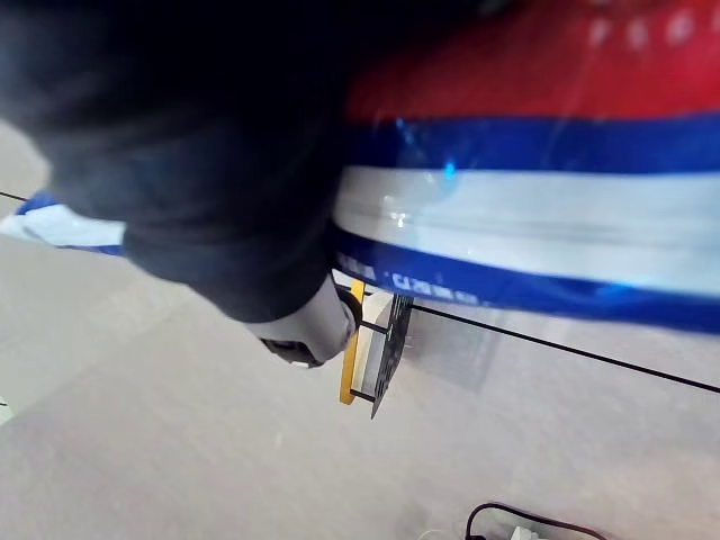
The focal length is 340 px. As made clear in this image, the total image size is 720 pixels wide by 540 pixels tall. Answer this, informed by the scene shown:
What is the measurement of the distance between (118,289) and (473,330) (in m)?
0.644

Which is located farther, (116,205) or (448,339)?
(448,339)

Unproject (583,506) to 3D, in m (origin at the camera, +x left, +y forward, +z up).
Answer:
(-0.325, 0.472, -0.315)

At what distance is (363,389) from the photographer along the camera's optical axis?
1.270 feet

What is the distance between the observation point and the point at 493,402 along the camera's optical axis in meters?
0.459

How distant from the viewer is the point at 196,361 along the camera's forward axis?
66.0 centimetres

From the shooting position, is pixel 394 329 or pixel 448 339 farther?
pixel 448 339

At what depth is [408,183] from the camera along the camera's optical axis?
0.065m

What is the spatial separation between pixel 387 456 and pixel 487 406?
0.220m

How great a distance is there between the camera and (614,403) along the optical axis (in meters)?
0.393

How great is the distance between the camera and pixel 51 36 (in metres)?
0.036

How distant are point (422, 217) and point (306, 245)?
25mm

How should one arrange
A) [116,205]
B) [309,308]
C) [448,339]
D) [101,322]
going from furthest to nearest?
[101,322] > [448,339] > [309,308] > [116,205]

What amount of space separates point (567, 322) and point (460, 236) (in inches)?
15.14

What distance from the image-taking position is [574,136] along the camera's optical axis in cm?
5.1

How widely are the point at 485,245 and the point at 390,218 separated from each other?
1.9 centimetres

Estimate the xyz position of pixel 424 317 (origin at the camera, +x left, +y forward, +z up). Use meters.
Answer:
(-0.094, 0.440, -0.045)

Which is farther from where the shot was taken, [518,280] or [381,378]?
[381,378]

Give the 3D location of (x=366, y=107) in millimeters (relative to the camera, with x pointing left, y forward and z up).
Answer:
(-3, 62, 32)

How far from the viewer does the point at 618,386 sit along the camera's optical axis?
0.384 meters

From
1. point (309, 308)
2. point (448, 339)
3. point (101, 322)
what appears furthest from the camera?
point (101, 322)

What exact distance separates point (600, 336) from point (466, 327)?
139 millimetres

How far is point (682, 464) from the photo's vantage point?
0.388m
